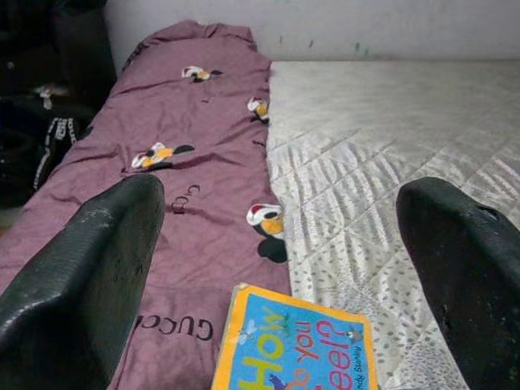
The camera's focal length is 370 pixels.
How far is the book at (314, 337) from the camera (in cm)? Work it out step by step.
Actual size ~ 19.2 cm
Endpoints: (222, 337), (371, 337)
Size in pixels = 371 - 222 = 149 px
Depth = focal length * actual size / size in pixels = 370 * 19.2 / 149 = 47.7 cm
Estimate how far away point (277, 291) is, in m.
0.519
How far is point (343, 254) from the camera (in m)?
0.595
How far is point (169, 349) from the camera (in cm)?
40.2
